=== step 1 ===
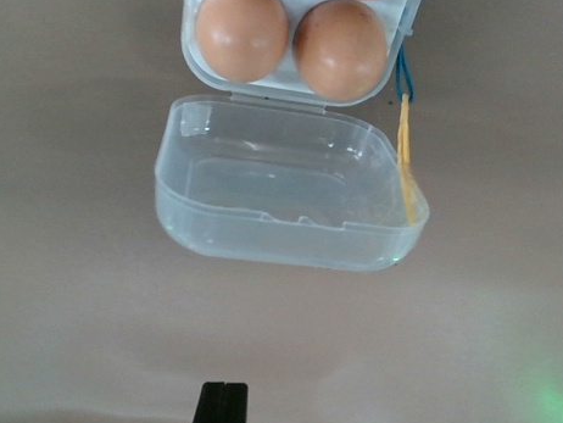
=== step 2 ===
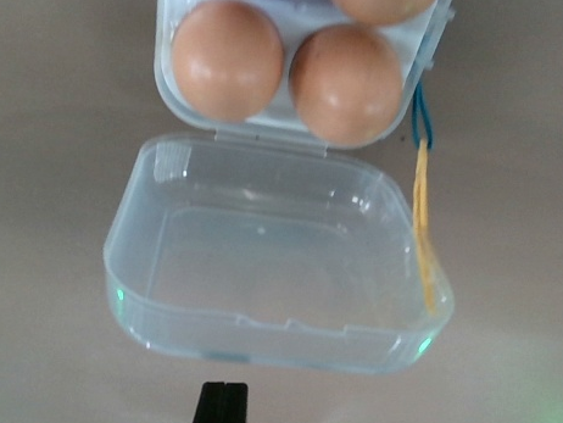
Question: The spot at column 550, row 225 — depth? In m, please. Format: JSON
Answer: {"answer_m": 0.286}

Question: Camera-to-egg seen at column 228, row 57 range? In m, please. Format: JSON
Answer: {"answer_m": 0.165}

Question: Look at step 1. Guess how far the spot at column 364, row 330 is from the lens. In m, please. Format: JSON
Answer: {"answer_m": 0.412}

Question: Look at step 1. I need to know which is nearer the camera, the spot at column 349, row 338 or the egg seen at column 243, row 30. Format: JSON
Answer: {"answer": "egg seen at column 243, row 30"}

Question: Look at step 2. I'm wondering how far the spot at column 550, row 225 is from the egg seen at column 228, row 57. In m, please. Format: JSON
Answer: {"answer_m": 0.222}

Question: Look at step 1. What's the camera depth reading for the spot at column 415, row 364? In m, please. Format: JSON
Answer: {"answer_m": 0.448}

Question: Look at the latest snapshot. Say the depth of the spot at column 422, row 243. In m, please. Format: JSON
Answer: {"answer_m": 0.168}

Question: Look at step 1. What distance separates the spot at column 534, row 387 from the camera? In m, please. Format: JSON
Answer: {"answer_m": 0.490}

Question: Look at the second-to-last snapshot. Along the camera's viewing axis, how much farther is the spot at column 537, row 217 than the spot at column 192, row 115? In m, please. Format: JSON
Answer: {"answer_m": 0.118}

